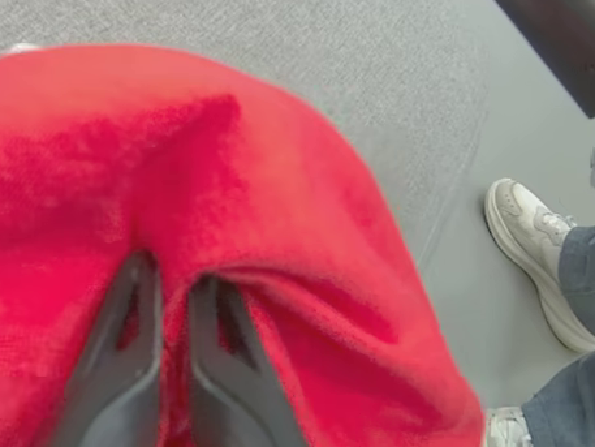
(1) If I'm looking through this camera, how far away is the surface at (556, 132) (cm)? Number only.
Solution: 128.8
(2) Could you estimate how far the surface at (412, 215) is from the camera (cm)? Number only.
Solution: 33.9
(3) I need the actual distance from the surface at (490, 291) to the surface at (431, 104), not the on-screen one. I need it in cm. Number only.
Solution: 59.8
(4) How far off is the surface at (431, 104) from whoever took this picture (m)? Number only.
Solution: 0.391
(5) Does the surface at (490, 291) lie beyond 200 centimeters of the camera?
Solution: no
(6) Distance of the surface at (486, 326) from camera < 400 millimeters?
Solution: no
